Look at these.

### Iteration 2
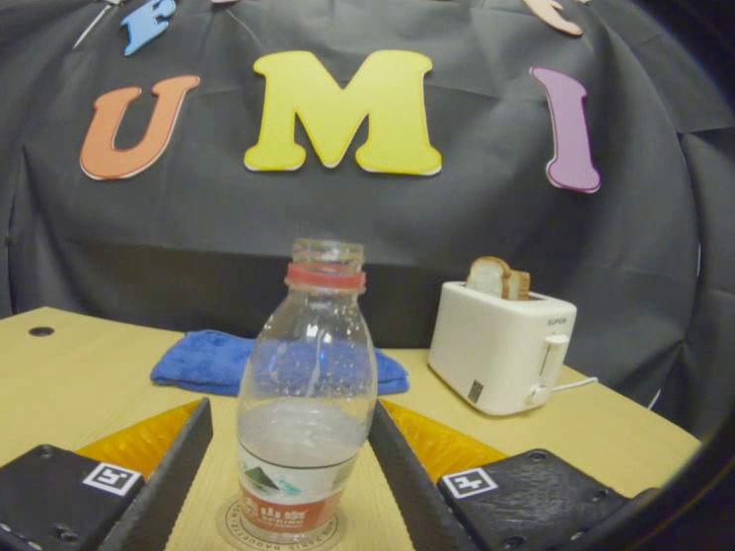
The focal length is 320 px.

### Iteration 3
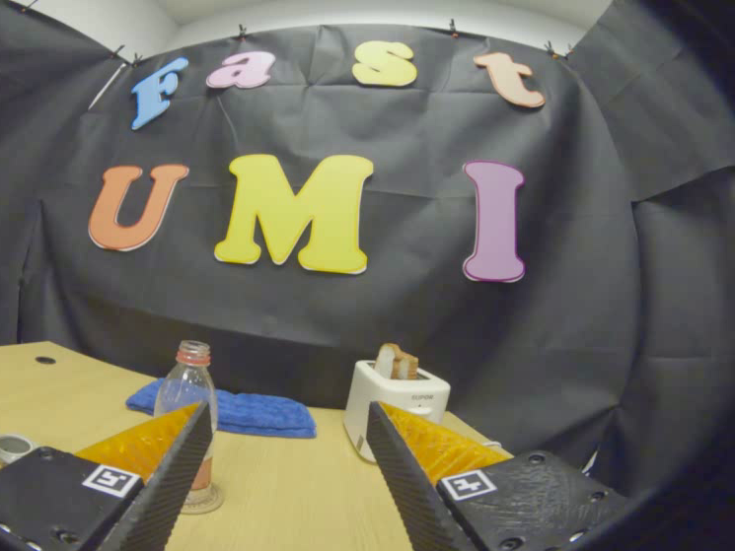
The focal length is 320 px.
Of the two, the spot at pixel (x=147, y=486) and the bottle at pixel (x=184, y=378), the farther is the bottle at pixel (x=184, y=378).
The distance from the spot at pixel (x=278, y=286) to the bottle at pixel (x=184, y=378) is four hundred sixty-nine millimetres.
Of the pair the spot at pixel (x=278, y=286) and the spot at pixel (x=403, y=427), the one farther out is the spot at pixel (x=278, y=286).
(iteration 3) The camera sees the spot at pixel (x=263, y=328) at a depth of six hundred seventy-seven millimetres.
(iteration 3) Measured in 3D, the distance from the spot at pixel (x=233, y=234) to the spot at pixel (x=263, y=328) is two hundred seventy millimetres.
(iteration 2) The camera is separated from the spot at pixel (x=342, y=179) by five hundred forty-three millimetres.
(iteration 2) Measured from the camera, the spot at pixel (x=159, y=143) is five hundred thirty-seven millimetres away.
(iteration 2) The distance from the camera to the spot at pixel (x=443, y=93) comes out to five hundred ten millimetres.
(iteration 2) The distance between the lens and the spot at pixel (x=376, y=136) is five hundred twenty-nine millimetres.
